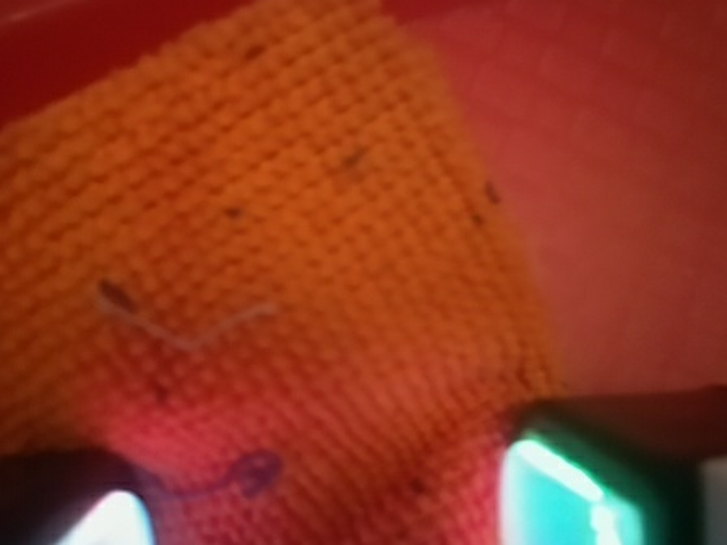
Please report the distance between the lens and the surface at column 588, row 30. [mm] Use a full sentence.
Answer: In this image, the depth of the surface at column 588, row 30 is roughly 92 mm.
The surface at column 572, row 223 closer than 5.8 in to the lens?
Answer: yes
